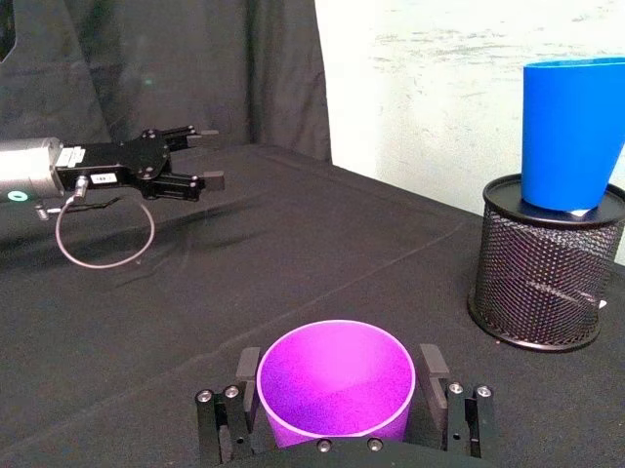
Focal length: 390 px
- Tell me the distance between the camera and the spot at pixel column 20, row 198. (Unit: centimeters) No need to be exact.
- Looks like 35 cm.
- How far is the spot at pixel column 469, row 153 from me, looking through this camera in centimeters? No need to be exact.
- That's 77 cm.
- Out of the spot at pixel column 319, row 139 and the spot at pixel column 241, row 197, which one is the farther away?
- the spot at pixel column 319, row 139
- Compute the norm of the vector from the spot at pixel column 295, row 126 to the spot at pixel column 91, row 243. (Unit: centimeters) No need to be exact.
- Around 57 cm, point to point.
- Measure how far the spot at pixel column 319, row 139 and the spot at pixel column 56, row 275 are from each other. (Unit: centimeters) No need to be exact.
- Around 66 cm, point to point.
